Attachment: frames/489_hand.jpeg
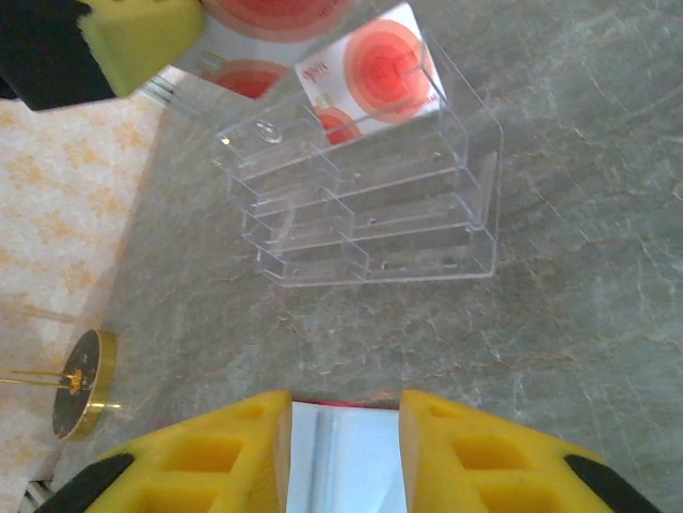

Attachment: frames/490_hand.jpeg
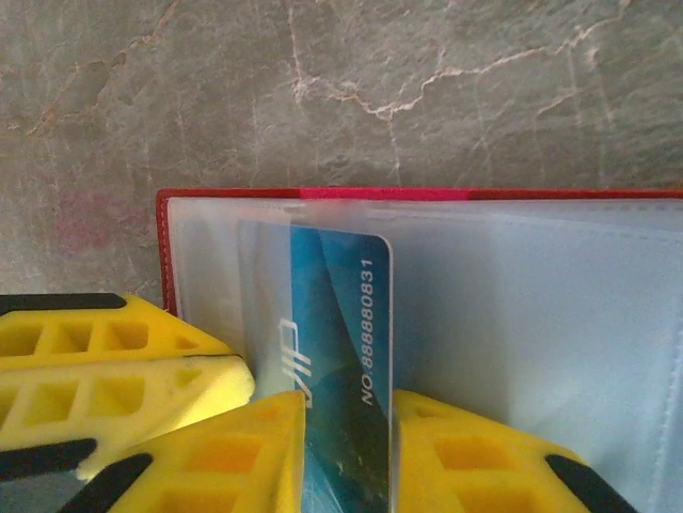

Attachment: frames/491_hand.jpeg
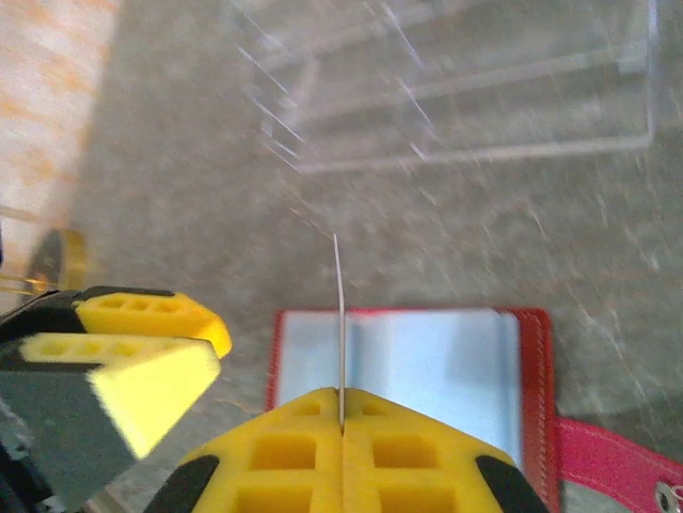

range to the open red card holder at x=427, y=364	7 in
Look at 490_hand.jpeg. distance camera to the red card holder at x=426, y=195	3 in
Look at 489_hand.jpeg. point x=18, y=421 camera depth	25 in
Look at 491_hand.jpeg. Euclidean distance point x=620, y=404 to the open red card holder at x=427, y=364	3 in
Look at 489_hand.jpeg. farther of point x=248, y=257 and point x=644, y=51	point x=248, y=257
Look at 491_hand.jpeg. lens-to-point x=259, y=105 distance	13 in
